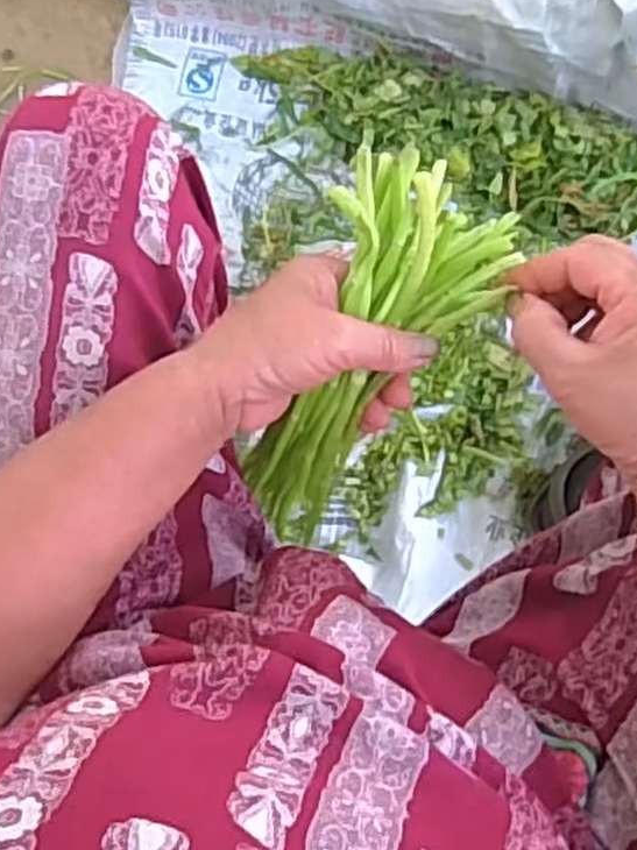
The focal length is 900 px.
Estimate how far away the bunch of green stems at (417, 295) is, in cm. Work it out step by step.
Edge pixels: (510, 216), (266, 521)
Actual span ≈ 19.6 cm
Span in the image = √((510 - 266)² + (521 - 216)²) = 391 px
Depth = focal length · actual span / span in the image = 900 · 19.6 / 391 = 45.1 cm
